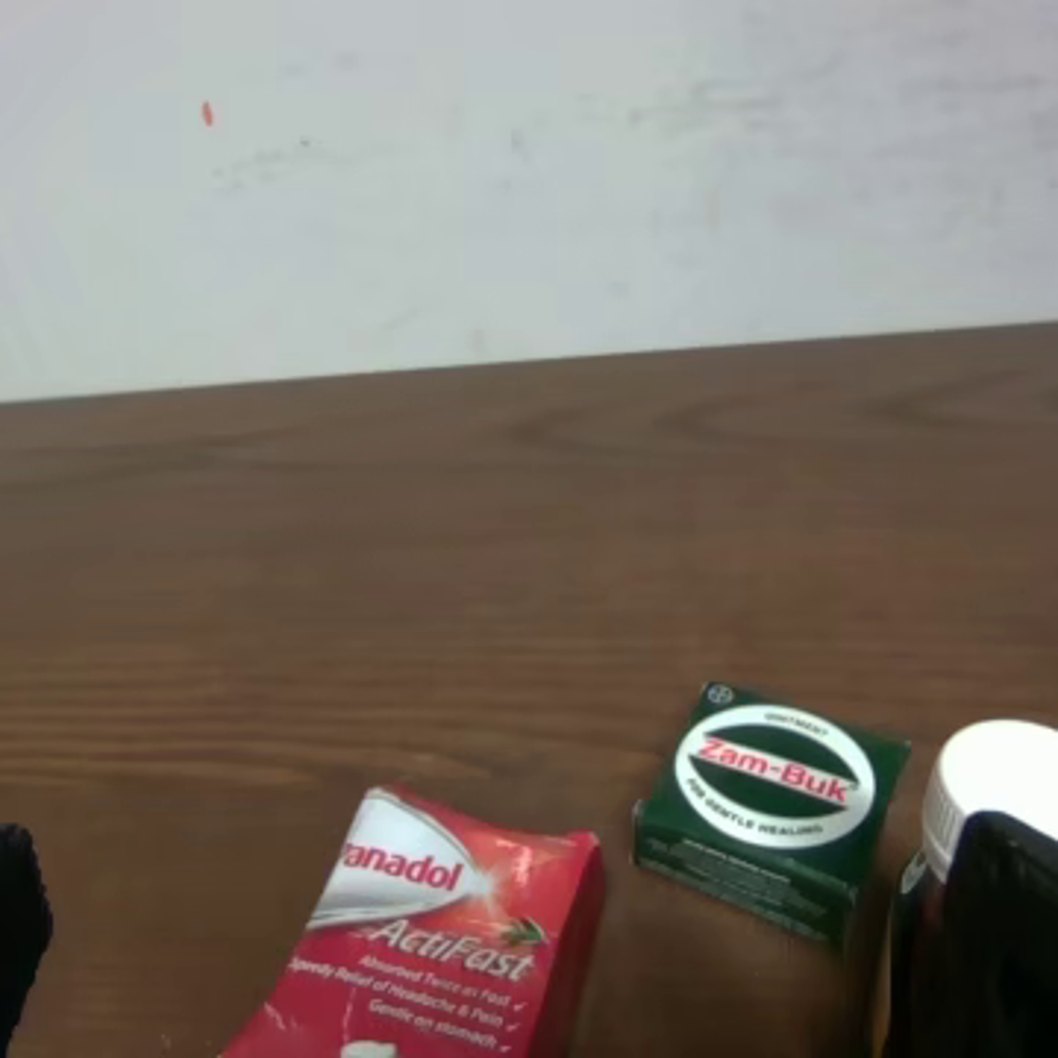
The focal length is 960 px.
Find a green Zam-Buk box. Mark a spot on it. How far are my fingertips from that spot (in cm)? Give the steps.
Where the fingertips would meet: pixel (458, 868), depth: about 9.5 cm
Green Zam-Buk box: pixel (762, 812), depth: about 26.7 cm
Forward = object depth - fingertip depth = 26.7 - 9.5 = 17.2 cm
Right of the fingertips: about 8.3 cm
Down from the fingertips: about 4.5 cm
Total distance = sqrt(forward^2 + right^2 + down^2) = sqrt(17.2^2 + 8.3^2 + 4.5^2) = 19.6 cm
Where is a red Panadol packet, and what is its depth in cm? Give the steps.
Location: (442, 953)
Edges: (309, 923), (579, 982)
Size in the image = sqrt((579 - 309)^2 + (982 - 923)^2) = 276 px
True size: about 7.0 cm
Depth = focal length * true size / size in the image = 960 * 7.0 / 276 = 24.3 cm
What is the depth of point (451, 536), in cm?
45.2
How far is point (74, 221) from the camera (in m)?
0.602
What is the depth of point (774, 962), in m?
0.255
